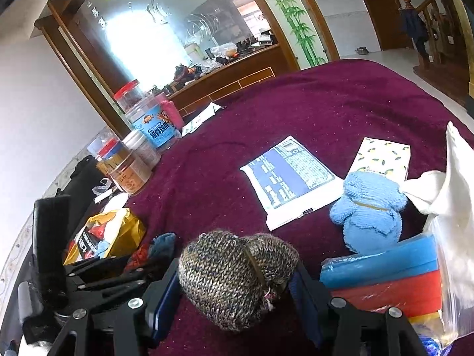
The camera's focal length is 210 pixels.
What's the camera depth reading for the patterned box?
Maybe 148 millimetres.
What's the camera depth reading for the white-blue packet?
Maybe 203 millimetres.
What's the camera depth reading for the yellow bag?
Maybe 262 millimetres.
What's the camera depth reading for the grey-brown knitted roll?
Maybe 93 millimetres.
gripper aperture needed for the white-blue packet?
Somewhere near 77 millimetres.
Next, the distance between the grey-brown knitted roll near (235, 277) and the yellow bag near (119, 231).
I'd say 242 millimetres.
